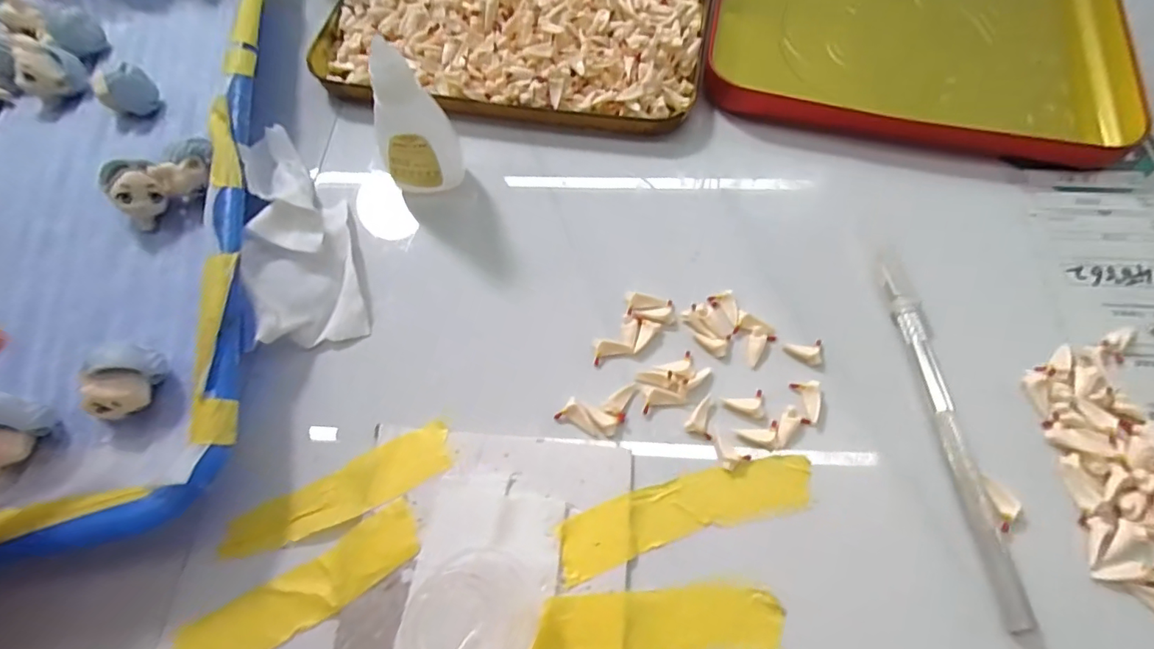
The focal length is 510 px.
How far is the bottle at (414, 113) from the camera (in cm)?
21.4
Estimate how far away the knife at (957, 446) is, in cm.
18.7
